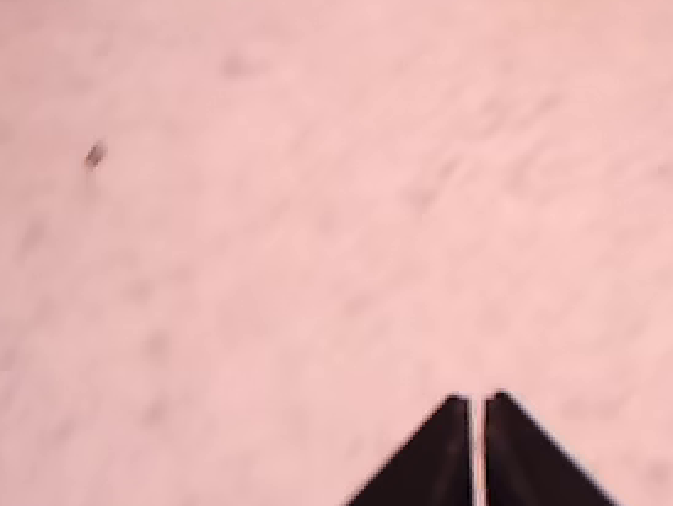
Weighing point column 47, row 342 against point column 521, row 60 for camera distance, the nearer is point column 47, row 342.
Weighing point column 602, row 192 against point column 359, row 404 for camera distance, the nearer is point column 359, row 404.
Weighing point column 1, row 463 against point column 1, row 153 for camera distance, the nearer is point column 1, row 463.
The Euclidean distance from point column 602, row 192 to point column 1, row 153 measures 185 mm.
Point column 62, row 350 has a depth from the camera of 290 mm.
